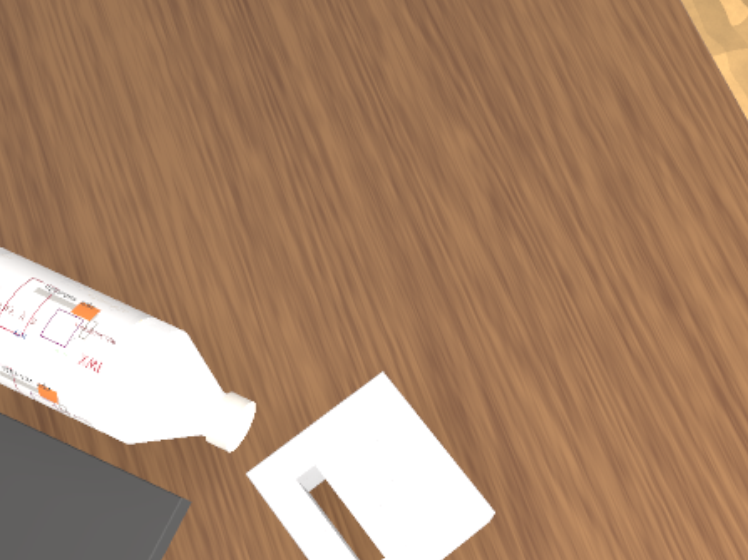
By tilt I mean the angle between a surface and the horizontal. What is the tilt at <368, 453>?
0°
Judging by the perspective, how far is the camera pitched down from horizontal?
68°
